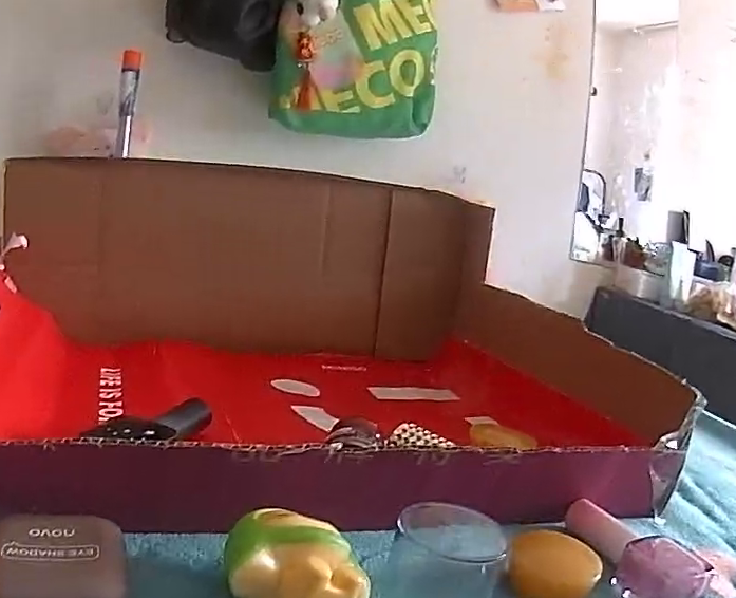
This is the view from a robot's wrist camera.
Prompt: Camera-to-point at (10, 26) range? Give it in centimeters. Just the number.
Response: 111.2

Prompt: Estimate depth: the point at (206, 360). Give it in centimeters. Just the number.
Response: 43.2

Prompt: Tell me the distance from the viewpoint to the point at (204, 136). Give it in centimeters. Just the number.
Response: 127.2

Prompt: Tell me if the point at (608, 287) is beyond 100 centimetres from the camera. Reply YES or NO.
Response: YES

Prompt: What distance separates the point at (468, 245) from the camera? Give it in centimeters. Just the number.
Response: 52.3

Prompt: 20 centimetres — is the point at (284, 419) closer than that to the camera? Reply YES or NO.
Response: NO

